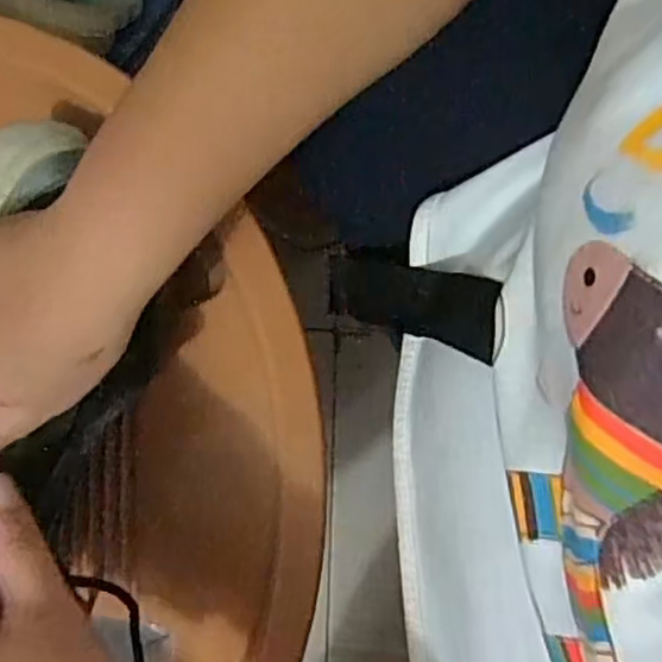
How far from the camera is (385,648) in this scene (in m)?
0.729

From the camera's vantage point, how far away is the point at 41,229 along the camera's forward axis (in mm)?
269

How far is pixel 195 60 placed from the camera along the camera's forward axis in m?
0.260

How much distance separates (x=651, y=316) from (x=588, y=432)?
3.4cm

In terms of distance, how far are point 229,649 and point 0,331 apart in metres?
0.188

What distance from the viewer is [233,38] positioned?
0.259 meters

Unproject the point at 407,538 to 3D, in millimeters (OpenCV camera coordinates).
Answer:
(27, 81, 333)

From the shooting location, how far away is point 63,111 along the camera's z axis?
390mm

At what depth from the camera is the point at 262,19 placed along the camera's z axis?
0.842ft

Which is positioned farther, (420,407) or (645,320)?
(420,407)

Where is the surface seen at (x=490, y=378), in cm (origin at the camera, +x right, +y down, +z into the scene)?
(5.3, 1.4, 28.7)

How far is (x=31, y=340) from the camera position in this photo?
0.895ft

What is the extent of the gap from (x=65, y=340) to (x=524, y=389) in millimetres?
162

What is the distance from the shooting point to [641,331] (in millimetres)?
195

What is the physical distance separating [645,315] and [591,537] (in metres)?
0.056

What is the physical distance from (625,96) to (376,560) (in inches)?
23.39

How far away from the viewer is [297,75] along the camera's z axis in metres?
0.271

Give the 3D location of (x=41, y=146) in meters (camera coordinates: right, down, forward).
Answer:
(-0.143, -0.090, 0.343)

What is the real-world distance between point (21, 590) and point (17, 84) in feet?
0.874
